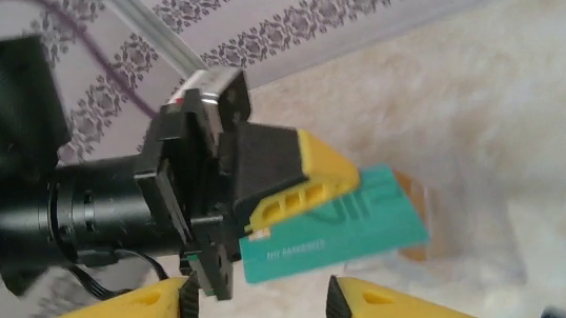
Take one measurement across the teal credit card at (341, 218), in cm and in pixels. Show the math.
Real span ≈ 8.4 cm
Edge pixels: (241, 242), (410, 202)
Span in the image = √((410 − 241)² + (242 − 202)²) = 174 px
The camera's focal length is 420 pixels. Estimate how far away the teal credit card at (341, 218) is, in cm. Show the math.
Distance = focal length × real span ÷ span in the image = 420 × 8.4 ÷ 174 = 20.3 cm
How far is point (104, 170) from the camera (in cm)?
21.3
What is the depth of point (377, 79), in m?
0.58
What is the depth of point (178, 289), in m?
0.08
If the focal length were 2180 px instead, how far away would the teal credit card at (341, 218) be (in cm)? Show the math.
Distance = focal length × real span ÷ span in the image = 2180 × 8.4 ÷ 174 = 105.2 cm
